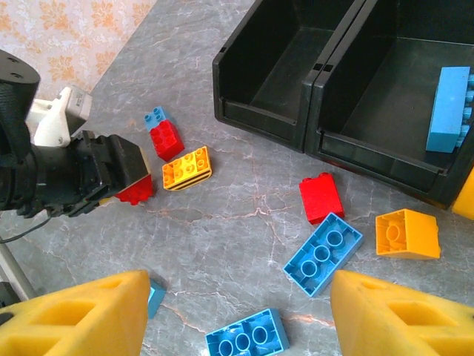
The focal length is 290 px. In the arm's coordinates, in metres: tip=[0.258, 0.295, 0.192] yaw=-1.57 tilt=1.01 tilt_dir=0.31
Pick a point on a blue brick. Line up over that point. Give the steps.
Blue brick: pixel (335, 241)
Going straight down, the gripper lands at: (336, 310)
Error right in the picture ≈ 0.010 m
Error up in the picture ≈ 0.052 m
Picture right, in the arm's axes = (cos(yaw), sin(yaw)) = (cos(-1.57), sin(-1.57)) = (0.001, -1.000)
Picture up, in the arm's axes = (-sin(yaw), cos(yaw)) = (1.000, 0.001)
Move = error right · picture right + error up · picture up = 0.010 · (0.001, -1.000) + 0.052 · (1.000, 0.001) = (0.052, -0.010) m
Target = tip + move = (0.258, 0.295) + (0.052, -0.010) = (0.310, 0.285) m
Distance to move = √(0.052² + (-0.010)²) = 0.053 m
Lined up to begin with (within 0.02 m)? 0.053 ≥ 0.02, so no
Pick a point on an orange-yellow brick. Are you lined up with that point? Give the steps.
Orange-yellow brick: pixel (189, 170)
Going straight down, the gripper lands at: (336, 310)
Error right in the picture ≈ -0.137 m
Error up in the picture ≈ 0.150 m
Picture right, in the arm's axes = (cos(yaw), sin(yaw)) = (cos(-1.57), sin(-1.57)) = (0.001, -1.000)
Picture up, in the arm's axes = (-sin(yaw), cos(yaw)) = (1.000, 0.001)
Move = error right · picture right + error up · picture up = -0.137 · (0.001, -1.000) + 0.150 · (1.000, 0.001) = (0.150, 0.137) m
Target = tip + move = (0.258, 0.295) + (0.150, 0.137) = (0.408, 0.432) m
Distance to move = √(0.150² + 0.137²) = 0.203 m
Lined up (within 0.02 m)? 0.203 ≥ 0.02, so no
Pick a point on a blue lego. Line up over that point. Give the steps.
Blue lego: pixel (455, 93)
Going straight down, the gripper lands at: (336, 310)
Error right in the picture ≈ 0.122 m
Error up in the picture ≈ 0.151 m
Picture right, in the arm's axes = (cos(yaw), sin(yaw)) = (cos(-1.57), sin(-1.57)) = (0.001, -1.000)
Picture up, in the arm's axes = (-sin(yaw), cos(yaw)) = (1.000, 0.001)
Move = error right · picture right + error up · picture up = 0.122 · (0.001, -1.000) + 0.151 · (1.000, 0.001) = (0.151, -0.122) m
Target = tip + move = (0.258, 0.295) + (0.151, -0.122) = (0.409, 0.173) m
Distance to move = √(0.151² + (-0.122)²) = 0.194 m
Lined up to begin with (within 0.02 m)? 0.194 ≥ 0.02, so no
